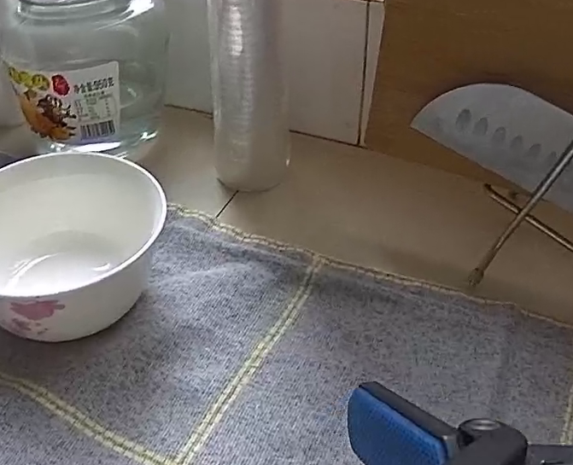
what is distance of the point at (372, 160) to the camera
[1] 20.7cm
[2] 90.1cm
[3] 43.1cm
[3]
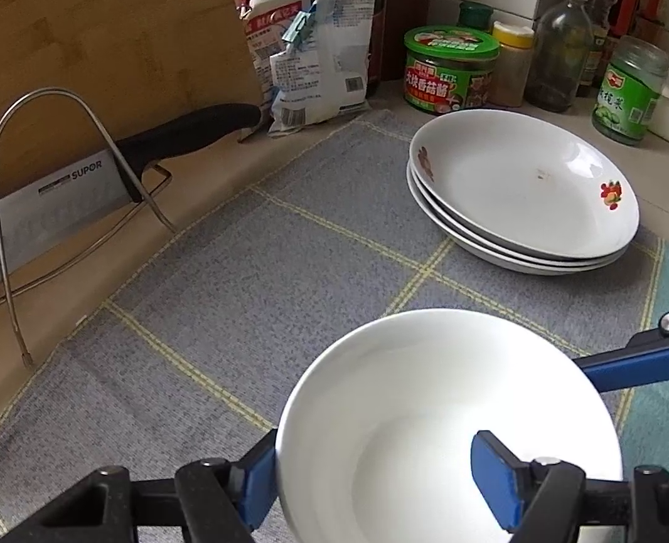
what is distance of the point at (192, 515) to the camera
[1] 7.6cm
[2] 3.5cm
[1]
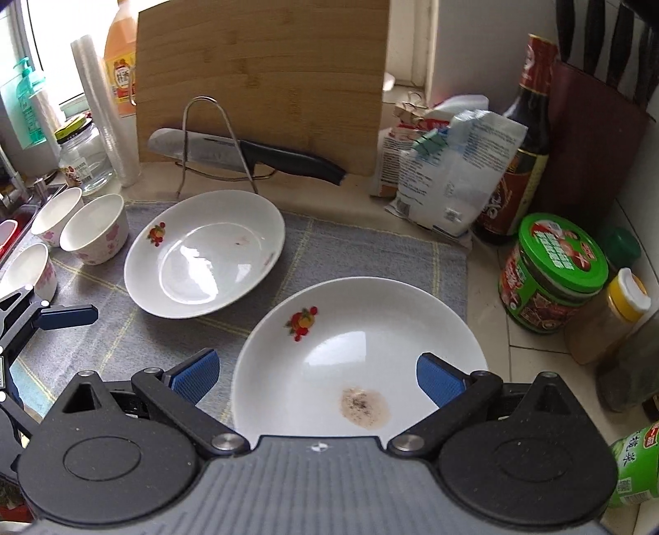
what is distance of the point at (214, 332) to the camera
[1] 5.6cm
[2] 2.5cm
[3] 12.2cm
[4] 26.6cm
[4]
